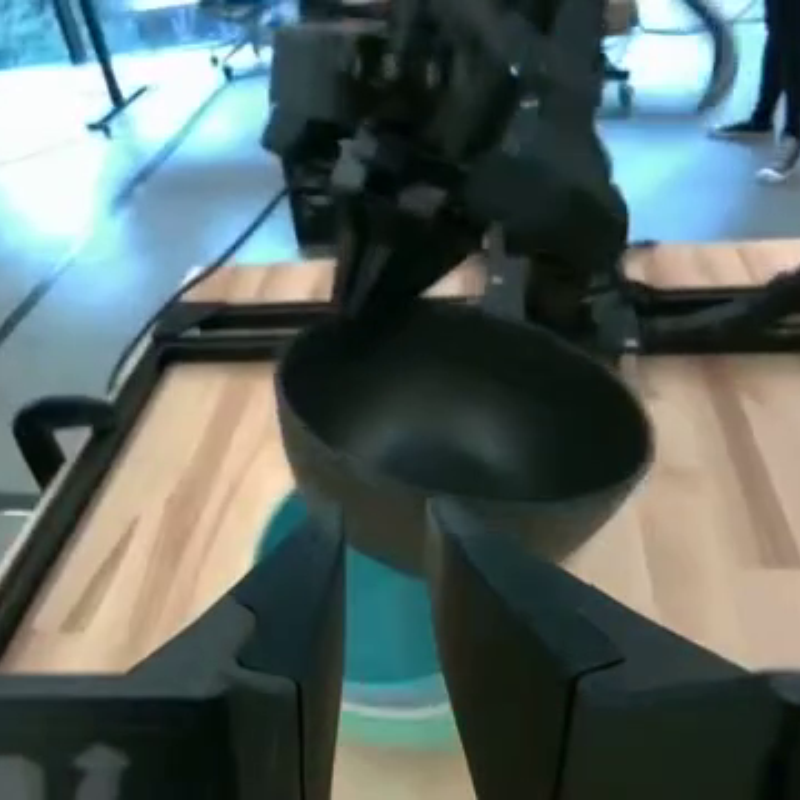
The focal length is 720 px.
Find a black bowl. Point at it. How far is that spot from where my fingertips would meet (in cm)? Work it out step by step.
Where the fingertips would meet: at (381, 533), depth ≈ 11.0 cm
Black bowl: at (452, 407), depth ≈ 34.6 cm
Ahead = object depth - fingertip depth = 34.6 - 11.0 = 23.6 cm
Right of the fingertips ≈ 5.6 cm
Down from the fingertips ≈ -1.9 cm
Straight-line distance = sqrt(ahead^2 + right^2 + down^2) = sqrt(23.6^2 + 5.6^2 + (-1.9)^2) = 24.3 cm
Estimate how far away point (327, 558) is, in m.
0.083
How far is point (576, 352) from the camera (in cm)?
32.2
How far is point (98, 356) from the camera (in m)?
2.296
